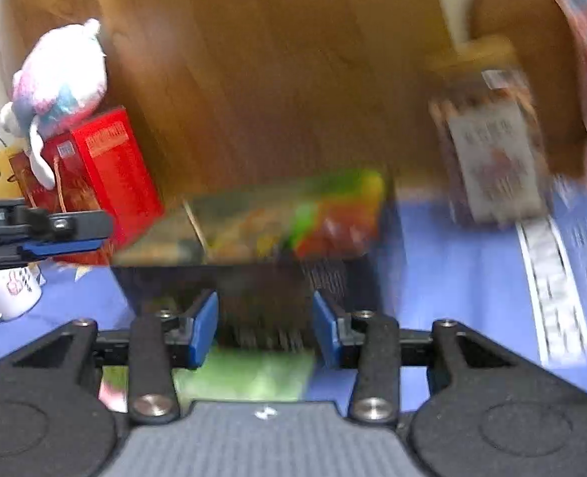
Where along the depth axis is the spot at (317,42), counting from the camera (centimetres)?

~35 cm

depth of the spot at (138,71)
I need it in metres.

~0.44 m

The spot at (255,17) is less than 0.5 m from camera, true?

yes

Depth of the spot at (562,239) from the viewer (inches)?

~9 in

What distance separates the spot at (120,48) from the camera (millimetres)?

~430 mm

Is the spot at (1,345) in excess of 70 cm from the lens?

no

